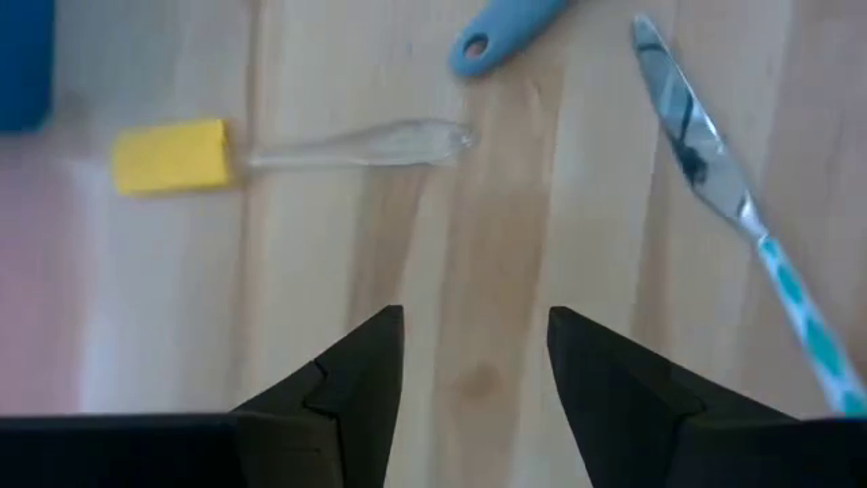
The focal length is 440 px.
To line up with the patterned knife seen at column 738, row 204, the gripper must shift right.
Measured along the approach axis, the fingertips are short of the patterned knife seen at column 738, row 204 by 0.09 meters.
